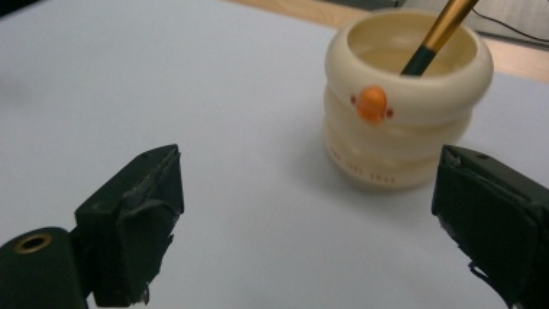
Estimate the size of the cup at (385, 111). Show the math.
Real size: about 12.8 cm
Opposite edges: (352, 179), (434, 15)
Size in pixels = sqrt((434 - 352)^2 + (179 - 15)^2) = 183 px
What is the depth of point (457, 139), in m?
0.207
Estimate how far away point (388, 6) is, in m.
1.593
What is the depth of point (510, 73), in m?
0.349
